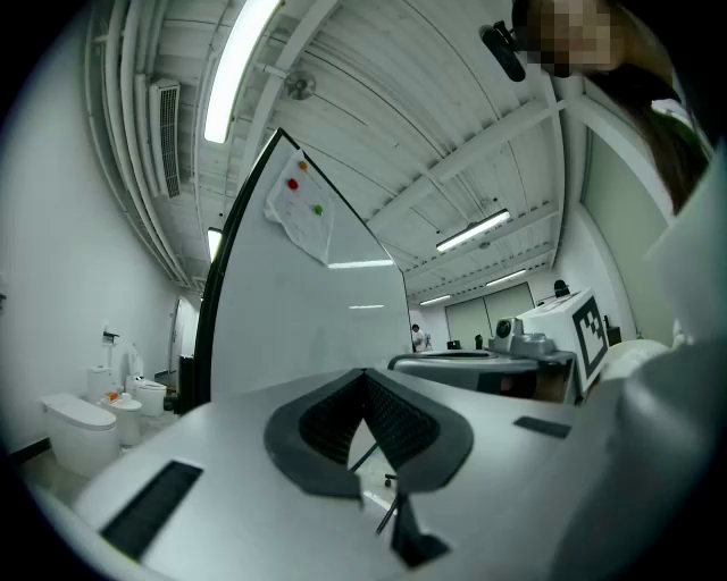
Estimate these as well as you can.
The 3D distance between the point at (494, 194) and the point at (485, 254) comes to 1.74 m.
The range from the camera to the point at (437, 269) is 3.82 m.
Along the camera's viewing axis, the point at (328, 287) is 0.43 m out.
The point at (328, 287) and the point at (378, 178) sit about 1.82 m from each other.
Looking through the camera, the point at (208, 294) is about 0.18 m away.
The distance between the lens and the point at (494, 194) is 1.86 m.
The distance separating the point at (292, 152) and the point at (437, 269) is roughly 3.95 m.
